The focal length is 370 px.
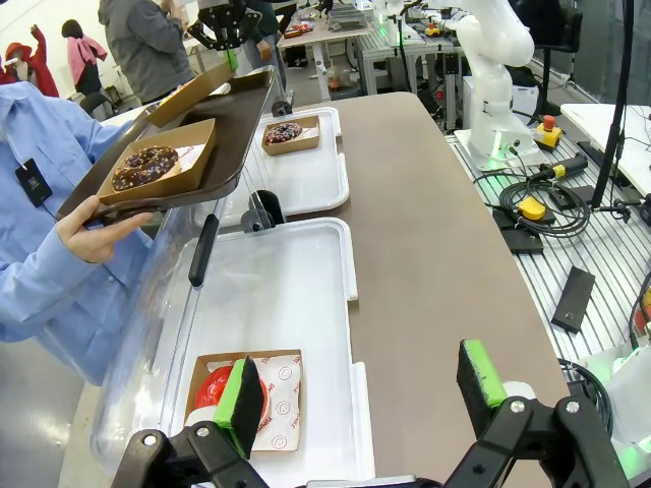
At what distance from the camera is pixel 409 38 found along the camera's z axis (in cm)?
208.5

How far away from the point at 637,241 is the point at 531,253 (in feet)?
1.005

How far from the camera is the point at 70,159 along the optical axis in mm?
551

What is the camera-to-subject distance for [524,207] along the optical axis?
2.470 ft

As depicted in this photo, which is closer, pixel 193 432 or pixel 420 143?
pixel 193 432

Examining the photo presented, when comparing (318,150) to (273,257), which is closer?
(273,257)

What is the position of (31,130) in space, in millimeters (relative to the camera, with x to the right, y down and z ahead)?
(-515, -208, 475)

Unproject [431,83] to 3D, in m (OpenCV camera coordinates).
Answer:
(0.862, -1.325, 2.671)

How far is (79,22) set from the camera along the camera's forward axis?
10.084 ft

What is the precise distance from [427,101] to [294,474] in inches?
108.56

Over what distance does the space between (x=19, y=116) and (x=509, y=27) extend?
1.011m

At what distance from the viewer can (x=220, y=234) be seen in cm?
66.4

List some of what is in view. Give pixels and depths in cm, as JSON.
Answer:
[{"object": "worktop", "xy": [437, 253], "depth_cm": 55.9}]

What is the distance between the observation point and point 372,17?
7.030 feet

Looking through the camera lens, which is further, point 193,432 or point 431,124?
point 431,124

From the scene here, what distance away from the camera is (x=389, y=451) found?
1.183ft

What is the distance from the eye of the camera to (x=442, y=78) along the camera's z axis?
2.297 meters

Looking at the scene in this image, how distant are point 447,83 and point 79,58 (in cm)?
388.4
